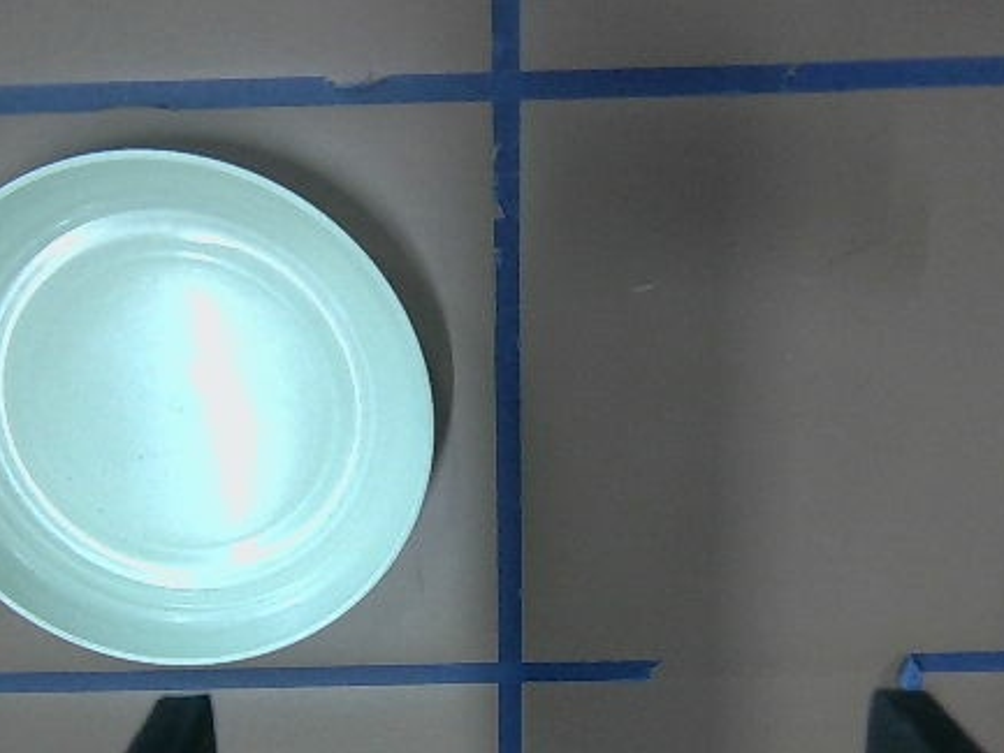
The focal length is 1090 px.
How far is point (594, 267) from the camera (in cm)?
40.2
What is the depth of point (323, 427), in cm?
41.5
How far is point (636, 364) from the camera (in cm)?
41.4
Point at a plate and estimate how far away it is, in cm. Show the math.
Pixel: (161, 399)
Opposite edges: (163, 151), (163, 661)
Apparent size = 661 - 151 = 510 px
Actual size: about 19.7 cm
Distance from the camera = focal length * actual size / apparent size = 1090 * 19.7 / 510 = 42.1 cm
